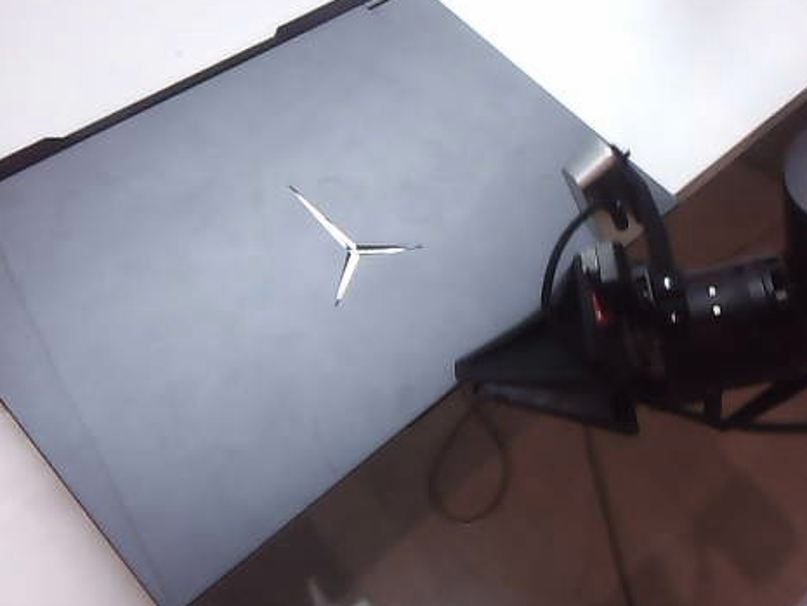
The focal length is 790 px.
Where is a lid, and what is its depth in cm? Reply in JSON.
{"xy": [236, 308], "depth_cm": 40.8}
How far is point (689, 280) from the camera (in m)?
0.352
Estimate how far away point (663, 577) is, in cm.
116.2
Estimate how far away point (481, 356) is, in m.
0.386
